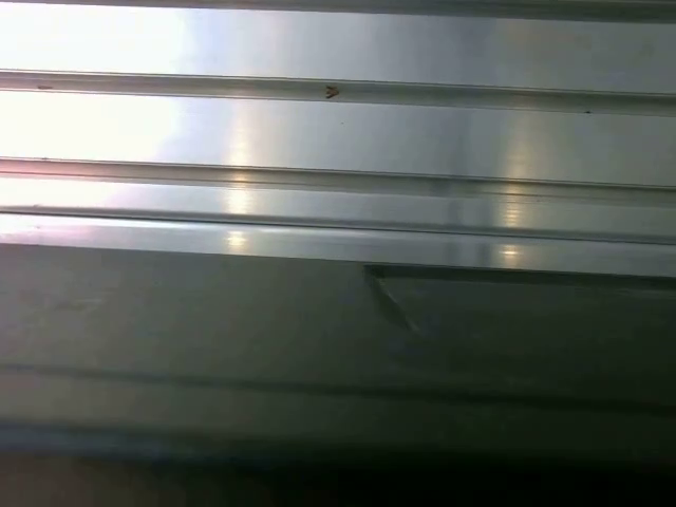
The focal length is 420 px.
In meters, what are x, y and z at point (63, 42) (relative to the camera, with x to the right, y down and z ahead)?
(-0.123, -0.098, 0.188)

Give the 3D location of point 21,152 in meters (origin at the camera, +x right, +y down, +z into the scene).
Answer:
(-0.156, -0.052, 0.206)

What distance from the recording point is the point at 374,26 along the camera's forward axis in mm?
185

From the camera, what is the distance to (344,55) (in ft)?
0.614

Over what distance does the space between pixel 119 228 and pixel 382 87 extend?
15.5 cm

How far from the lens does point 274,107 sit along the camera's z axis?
19.8 centimetres

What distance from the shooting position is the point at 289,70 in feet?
0.621

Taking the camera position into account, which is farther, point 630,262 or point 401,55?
point 630,262

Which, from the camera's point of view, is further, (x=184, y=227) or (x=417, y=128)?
(x=184, y=227)

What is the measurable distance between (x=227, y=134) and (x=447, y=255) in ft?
0.417

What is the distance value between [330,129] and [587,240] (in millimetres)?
147

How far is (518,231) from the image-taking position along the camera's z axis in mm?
220

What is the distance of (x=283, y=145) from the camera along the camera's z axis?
0.202m

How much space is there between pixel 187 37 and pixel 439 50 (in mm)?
113

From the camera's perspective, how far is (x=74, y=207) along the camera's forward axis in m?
0.221

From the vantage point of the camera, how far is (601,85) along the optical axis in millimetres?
185

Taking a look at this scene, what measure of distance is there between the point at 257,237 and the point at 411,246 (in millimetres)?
82

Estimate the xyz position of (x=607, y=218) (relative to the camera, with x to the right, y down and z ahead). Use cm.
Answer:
(14.2, -2.1, 21.6)

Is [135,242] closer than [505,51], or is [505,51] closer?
[505,51]

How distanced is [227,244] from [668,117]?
222 mm

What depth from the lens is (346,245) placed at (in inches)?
8.83
